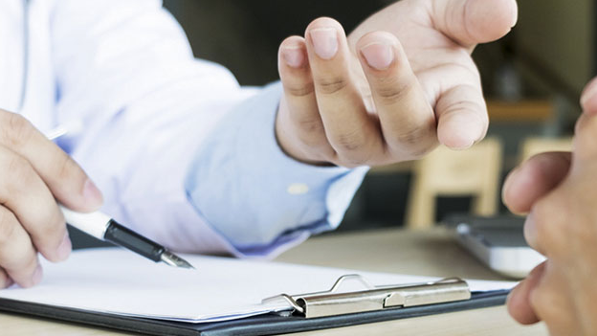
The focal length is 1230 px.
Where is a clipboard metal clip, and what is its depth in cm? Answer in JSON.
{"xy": [372, 297], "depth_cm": 59.4}
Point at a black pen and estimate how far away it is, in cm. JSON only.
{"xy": [117, 230], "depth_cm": 67.1}
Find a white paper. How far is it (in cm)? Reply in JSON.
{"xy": [188, 288], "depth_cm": 64.1}
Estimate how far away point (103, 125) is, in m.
0.983
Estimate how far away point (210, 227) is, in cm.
85.3
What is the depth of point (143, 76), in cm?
98.5
